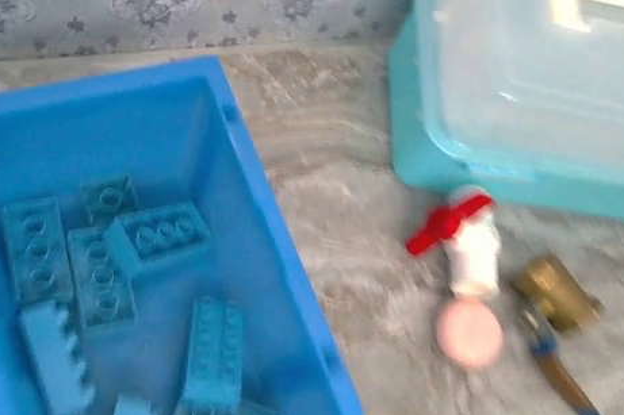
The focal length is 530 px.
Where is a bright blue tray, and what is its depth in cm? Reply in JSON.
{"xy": [274, 284], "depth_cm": 27.2}
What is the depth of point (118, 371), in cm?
32.9
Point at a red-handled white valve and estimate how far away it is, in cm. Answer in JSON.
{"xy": [467, 246], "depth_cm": 38.0}
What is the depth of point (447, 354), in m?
0.379
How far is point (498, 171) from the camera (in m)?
0.367
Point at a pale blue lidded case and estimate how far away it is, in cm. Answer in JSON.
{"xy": [524, 95], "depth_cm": 32.0}
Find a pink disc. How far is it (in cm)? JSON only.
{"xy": [470, 334], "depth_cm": 37.7}
